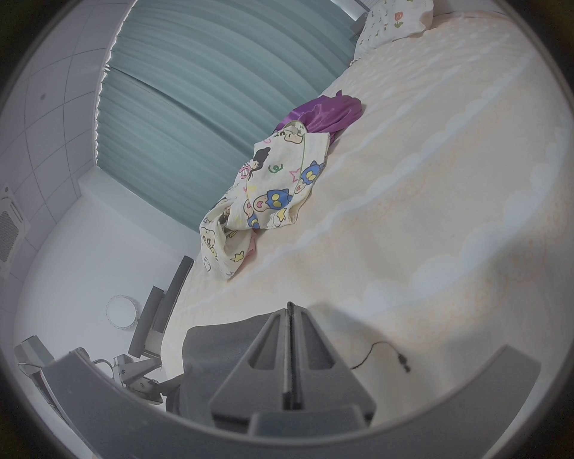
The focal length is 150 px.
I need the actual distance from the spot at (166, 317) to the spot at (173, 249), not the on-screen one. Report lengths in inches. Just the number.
39.6

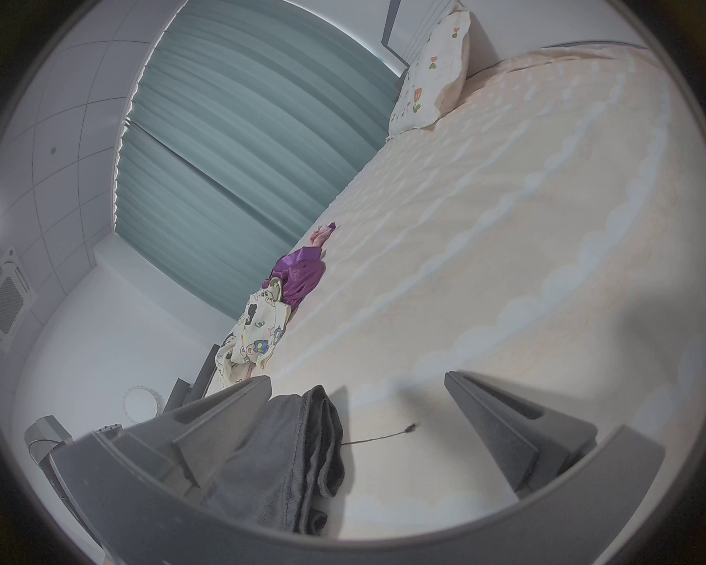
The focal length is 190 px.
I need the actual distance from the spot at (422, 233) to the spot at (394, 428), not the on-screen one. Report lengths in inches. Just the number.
6.7

